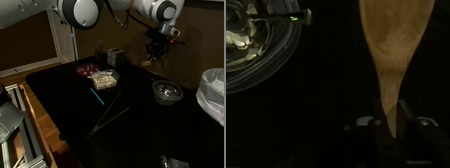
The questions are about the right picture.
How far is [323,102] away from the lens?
1.157 ft

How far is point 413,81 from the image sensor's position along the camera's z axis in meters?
0.36

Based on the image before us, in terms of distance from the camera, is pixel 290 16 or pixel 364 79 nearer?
pixel 290 16

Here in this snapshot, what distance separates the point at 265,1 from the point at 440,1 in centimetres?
25.2

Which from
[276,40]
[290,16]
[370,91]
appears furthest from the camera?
[370,91]

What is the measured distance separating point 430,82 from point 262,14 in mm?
277

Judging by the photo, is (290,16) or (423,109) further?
(423,109)

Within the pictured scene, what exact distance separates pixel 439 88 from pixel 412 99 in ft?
0.16

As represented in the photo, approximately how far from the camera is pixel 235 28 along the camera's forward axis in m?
0.28

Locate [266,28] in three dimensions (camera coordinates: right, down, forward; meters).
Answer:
(-0.086, -0.067, 0.269)

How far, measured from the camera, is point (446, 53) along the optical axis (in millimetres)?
350

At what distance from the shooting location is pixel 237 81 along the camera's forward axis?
0.784 ft

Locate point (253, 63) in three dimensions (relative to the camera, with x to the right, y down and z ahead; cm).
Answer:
(-9.6, -2.3, 25.2)

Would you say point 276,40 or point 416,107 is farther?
point 416,107

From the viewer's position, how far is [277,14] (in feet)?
0.78

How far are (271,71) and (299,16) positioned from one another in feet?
0.23

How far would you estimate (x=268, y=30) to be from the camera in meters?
0.27

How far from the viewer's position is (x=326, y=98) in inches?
13.82

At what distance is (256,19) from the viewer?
256mm

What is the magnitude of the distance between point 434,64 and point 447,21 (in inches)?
2.72

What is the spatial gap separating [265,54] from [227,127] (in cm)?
17.1

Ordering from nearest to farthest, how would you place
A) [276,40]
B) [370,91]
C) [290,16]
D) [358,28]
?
[290,16] → [276,40] → [358,28] → [370,91]

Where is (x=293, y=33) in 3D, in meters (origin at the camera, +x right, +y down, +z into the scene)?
(-0.048, -0.055, 0.239)
